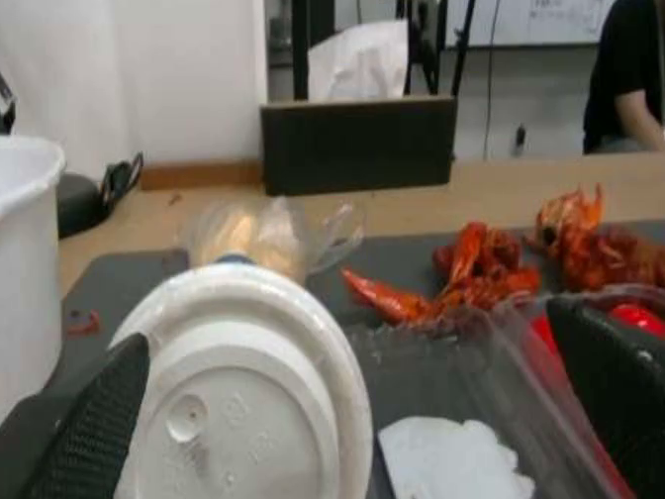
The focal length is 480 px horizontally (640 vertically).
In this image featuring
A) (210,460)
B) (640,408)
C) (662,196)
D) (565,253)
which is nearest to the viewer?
(640,408)

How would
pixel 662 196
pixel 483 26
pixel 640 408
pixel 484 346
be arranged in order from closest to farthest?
1. pixel 640 408
2. pixel 484 346
3. pixel 662 196
4. pixel 483 26

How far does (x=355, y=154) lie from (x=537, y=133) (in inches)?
102.14

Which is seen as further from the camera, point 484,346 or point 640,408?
point 484,346

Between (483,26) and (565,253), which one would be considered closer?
(565,253)

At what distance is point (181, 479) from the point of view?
12.5 centimetres

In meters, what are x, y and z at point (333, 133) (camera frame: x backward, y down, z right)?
(-0.536, -0.094, 0.001)

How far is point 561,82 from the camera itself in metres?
2.773

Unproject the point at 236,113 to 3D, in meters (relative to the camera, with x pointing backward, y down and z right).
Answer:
(-0.598, -0.125, -0.120)

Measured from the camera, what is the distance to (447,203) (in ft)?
1.708

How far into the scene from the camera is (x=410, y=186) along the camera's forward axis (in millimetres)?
570

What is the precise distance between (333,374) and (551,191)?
1.573 feet

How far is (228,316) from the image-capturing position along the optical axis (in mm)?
126

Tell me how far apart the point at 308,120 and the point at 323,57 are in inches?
3.63

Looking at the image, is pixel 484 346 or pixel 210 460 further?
pixel 484 346

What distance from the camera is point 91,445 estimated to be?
0.284ft

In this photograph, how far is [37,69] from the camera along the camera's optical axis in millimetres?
592

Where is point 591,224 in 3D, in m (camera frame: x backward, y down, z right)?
(-0.424, -0.015, 0.219)

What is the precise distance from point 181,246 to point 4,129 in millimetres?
206

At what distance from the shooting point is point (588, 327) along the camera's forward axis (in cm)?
10.4

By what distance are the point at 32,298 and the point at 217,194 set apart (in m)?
0.357

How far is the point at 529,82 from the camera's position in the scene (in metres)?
2.756

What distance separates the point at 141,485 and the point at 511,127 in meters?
2.946
